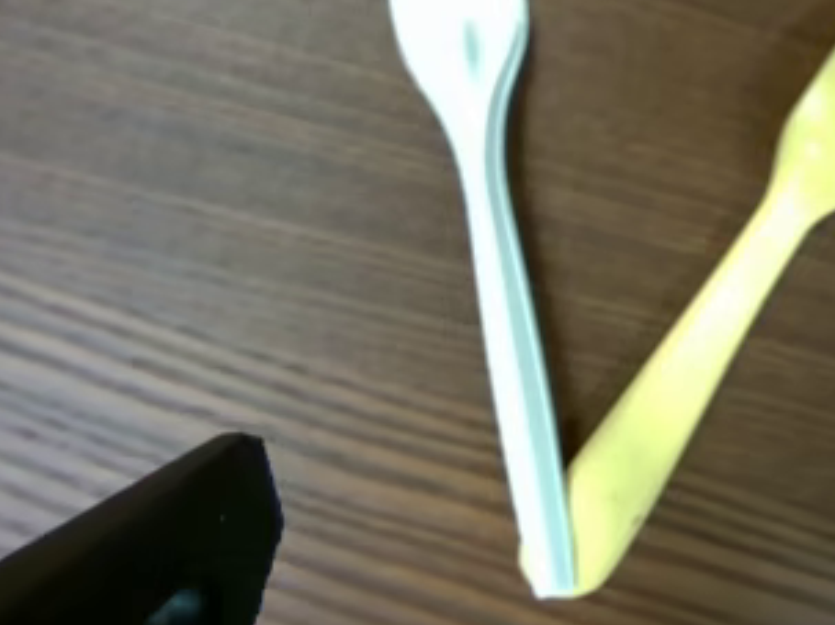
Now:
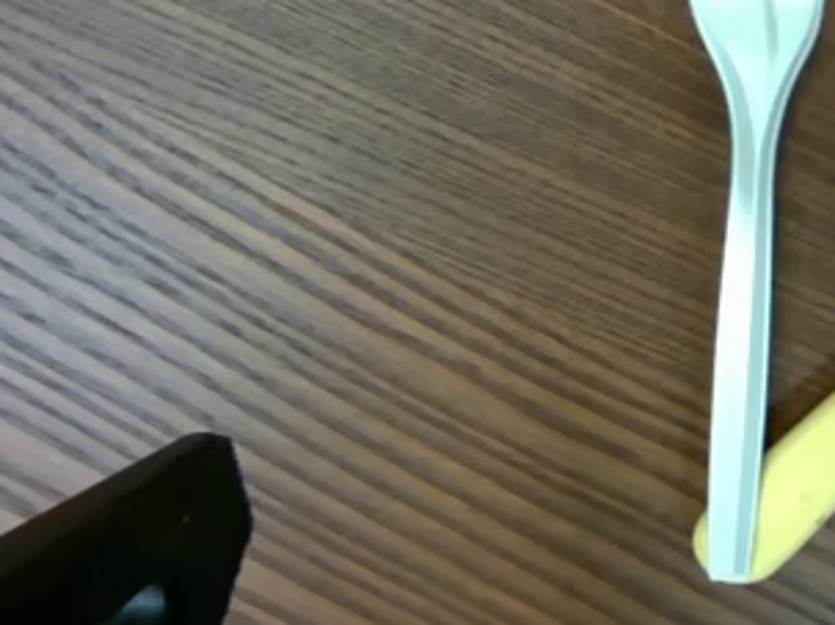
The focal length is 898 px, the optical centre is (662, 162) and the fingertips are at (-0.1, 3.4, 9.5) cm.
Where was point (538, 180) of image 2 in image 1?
[296, 236]
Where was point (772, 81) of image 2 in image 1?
[486, 104]
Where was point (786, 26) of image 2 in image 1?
[488, 50]
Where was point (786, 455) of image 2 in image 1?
[588, 464]
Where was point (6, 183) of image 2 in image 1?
out of view
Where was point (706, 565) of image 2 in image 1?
[533, 586]
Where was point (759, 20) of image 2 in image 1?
[461, 49]
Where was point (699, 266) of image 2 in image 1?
[467, 292]
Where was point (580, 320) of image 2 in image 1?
[365, 364]
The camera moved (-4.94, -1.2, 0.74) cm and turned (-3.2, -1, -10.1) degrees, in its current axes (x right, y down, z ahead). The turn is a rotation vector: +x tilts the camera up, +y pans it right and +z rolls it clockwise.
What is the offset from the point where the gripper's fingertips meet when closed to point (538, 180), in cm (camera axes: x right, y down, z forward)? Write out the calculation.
Same point in image 1: (296, 236)
Lens distortion: small
Without the rotation = (296, 236) rotated by (3.2, 1, 10.1) degrees = (312, 122)
Shift in x = 312 − 538 = -226 px
Pixels from centre = 312 − 662 = -350 px
Depth = (focal length × move right − pixels from centre × move ahead) / shift = (898 × (-4.94) − (-350) × 0.74) / (-226) = (-4436.12 − (-259)) / (-226) = -4177.12 / (-226) = 18.5 cm
Right of the camera = (x − centre x) × depth / focal length = (538 − 662) × 18.5 / 898 = -2.6 cm
Down from the camera = (y − centre y) × depth / focal length = (180 − 162) × 18.5 / 898 = 0.4 cm
From the fingertips = (right, down, depth) − fingertips = (-2.6, 0.4, 18.5) − (-0.1, 3.4, 9.5) = (-2.5, -3.0, 9.0) cm
Between the fingers? no
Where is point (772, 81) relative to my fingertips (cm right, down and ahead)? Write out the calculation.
Same point in image 1: (486, 104)
Lens distortion: small
Without the rotation = (486, 104) rotated by (3.2, 1, 10.1) degrees = (518, 25)
Shift in x = 518 − 772 = -254 px
Pixels from centre = 518 − 662 = -144 px
Depth = (focal length × move right − pixels from centre × move ahead) / shift = (898 × (-4.94) − (-144) × 0.74) / (-254) = (-4436.12 − (-106.56)) / (-254) = -4329.56 / (-254) = 17.0 cm
Right of the camera = (x − centre x) × depth / focal length = (772 − 662) × 17.0 / 898 = 2.1 cm
Down from the camera = (y − centre y) × depth / focal length = (81 − 162) × 17.0 / 898 = -1.5 cm
From the fingertips = (right, down, depth) − fingertips = (2.1, -1.5, 17.0) − (-0.1, 3.4, 9.5) = (2.2, -4.9, 7.5) cm
Between the fingers? no
